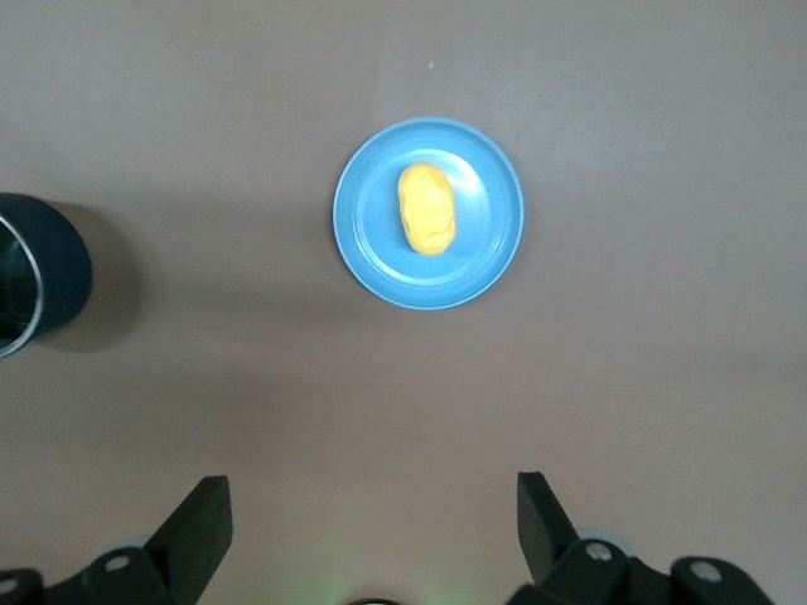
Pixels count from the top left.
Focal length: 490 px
Aligning the claw with the plate located at (412,280) in the gripper's own frame takes 2.1 centimetres right and 4.2 centimetres up.
The fingertips would draw level with the plate located at (412,280) after a forward move of 38.0 centimetres.
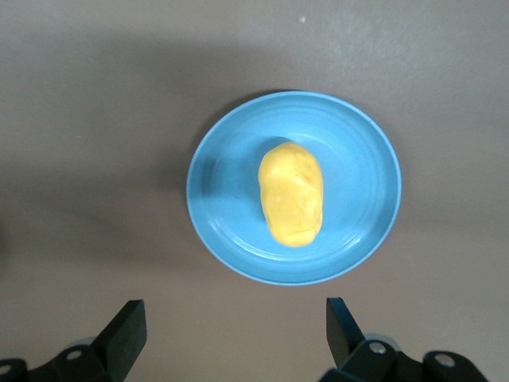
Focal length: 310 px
Aligning the claw with the plate located at (354,153) in the gripper's own frame takes 10.2 centimetres right and 8.1 centimetres up.
The fingertips would draw level with the plate located at (354,153) after a forward move of 12.8 centimetres.
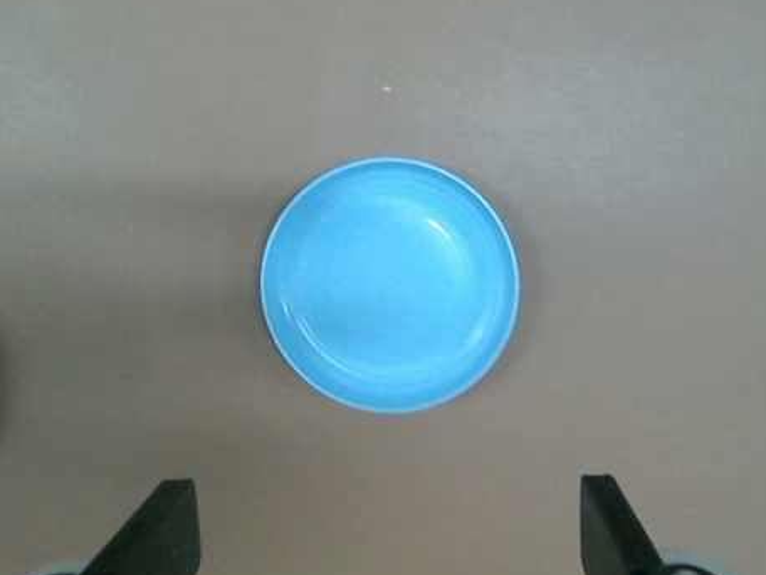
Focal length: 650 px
Aligning the claw with the plate located at (388,269) in the gripper's own frame takes 2.0 centimetres left and 0.5 centimetres up.
The fingertips would draw level with the plate located at (388,269) after a forward move of 34.9 centimetres.
